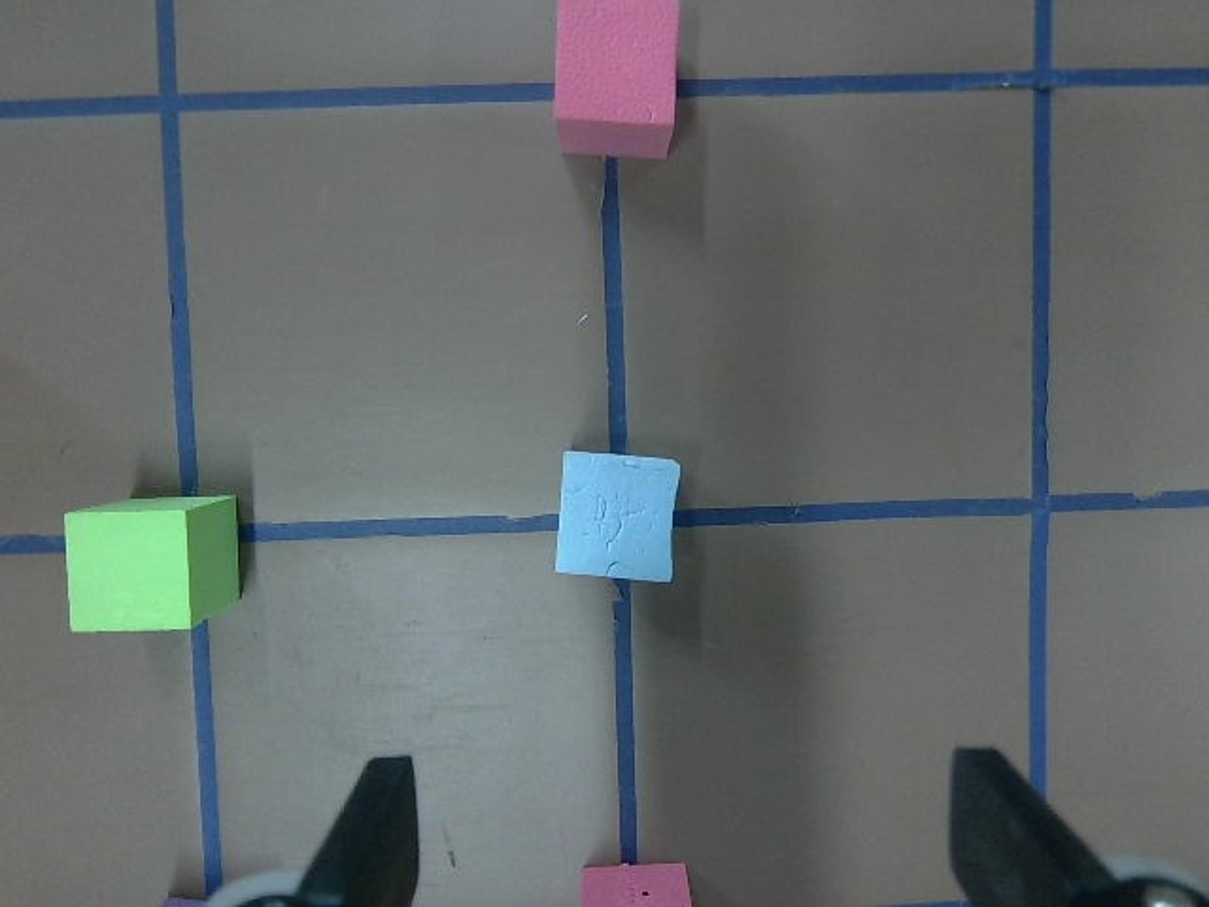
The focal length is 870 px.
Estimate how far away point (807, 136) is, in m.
0.492
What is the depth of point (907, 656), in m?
0.509
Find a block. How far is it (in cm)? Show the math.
Location: (614, 57)
Edge pixels: (557, 74), (675, 80)
Size in the image = sqrt((675 - 557)^2 + (80 - 74)^2) = 118 px
Physical size ≈ 6.1 cm
Distance = focal length * physical size / size in the image = 870 * 6.1 / 118 = 45.0 cm
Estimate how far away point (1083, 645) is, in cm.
51.0
